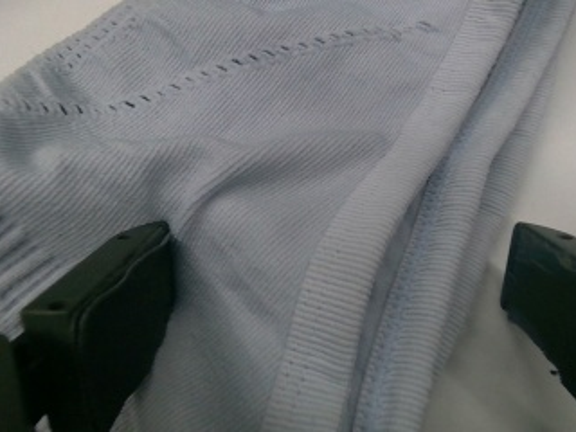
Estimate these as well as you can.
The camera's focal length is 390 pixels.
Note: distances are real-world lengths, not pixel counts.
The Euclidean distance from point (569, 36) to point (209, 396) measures 15.9 cm.
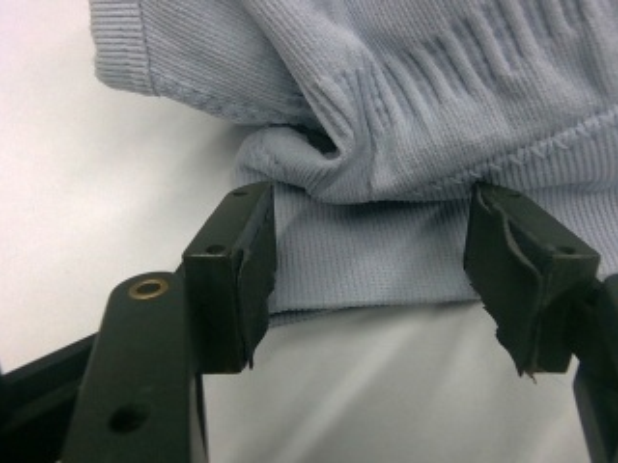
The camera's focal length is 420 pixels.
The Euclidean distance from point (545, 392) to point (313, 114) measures 8.6 cm.
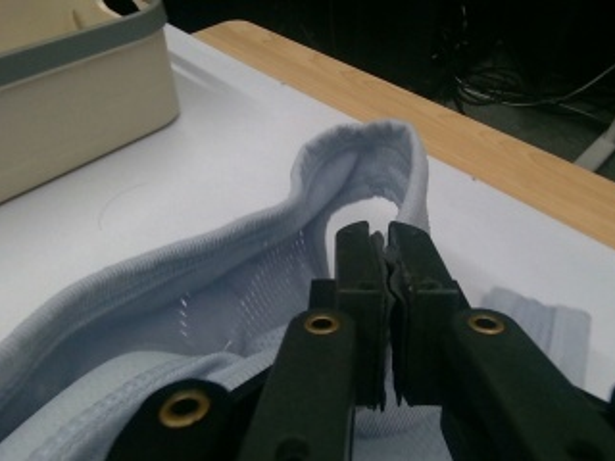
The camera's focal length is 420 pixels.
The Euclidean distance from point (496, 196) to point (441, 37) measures 139.4 cm.
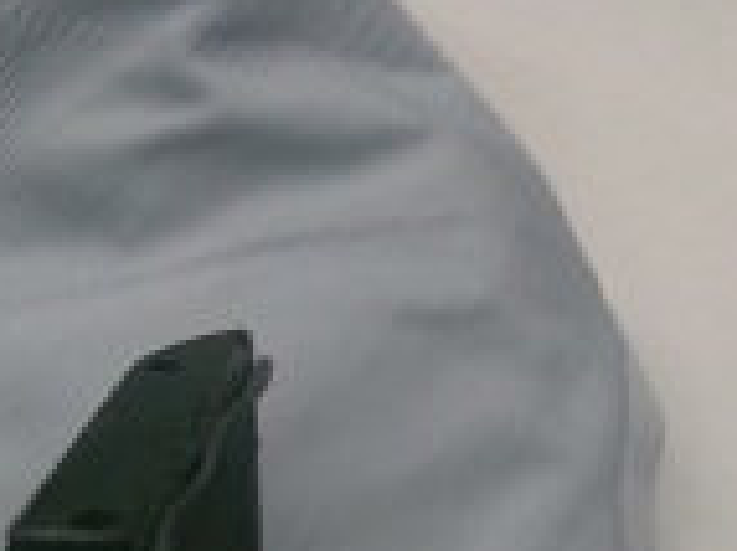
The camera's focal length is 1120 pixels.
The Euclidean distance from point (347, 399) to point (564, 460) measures 3.8 cm.
